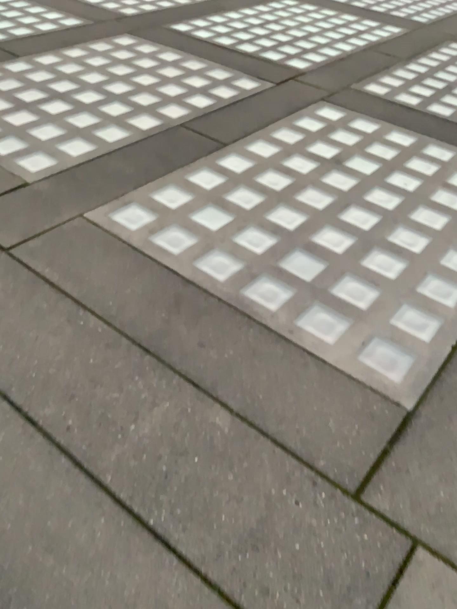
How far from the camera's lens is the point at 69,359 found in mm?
1793

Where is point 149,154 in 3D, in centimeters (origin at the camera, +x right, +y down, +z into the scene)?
(-46, -84, 300)

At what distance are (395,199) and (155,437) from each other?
1.95 metres

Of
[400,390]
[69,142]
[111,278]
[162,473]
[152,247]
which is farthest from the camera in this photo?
[69,142]

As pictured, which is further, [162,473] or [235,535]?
[162,473]

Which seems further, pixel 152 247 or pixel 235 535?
pixel 152 247

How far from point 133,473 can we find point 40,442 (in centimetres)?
30

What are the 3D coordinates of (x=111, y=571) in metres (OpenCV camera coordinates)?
(-0.29, 0.68, 1.28)

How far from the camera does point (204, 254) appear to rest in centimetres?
232

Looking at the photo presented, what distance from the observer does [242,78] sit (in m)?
4.11

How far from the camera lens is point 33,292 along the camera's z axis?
2023 mm

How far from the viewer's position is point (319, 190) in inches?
112

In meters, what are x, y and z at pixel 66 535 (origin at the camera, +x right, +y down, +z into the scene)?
(-0.42, 0.62, 1.34)

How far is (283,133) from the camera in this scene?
3385 mm

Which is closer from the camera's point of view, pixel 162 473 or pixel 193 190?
pixel 162 473

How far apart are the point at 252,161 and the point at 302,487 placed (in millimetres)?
2069

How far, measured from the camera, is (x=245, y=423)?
164cm

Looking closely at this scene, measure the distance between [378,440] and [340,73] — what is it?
3.68 m

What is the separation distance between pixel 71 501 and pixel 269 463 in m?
0.57

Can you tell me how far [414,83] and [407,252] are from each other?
2.58m

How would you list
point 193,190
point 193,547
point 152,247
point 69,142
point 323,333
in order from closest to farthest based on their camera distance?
1. point 193,547
2. point 323,333
3. point 152,247
4. point 193,190
5. point 69,142

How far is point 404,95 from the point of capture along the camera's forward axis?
4102mm

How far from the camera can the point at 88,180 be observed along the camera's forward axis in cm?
271
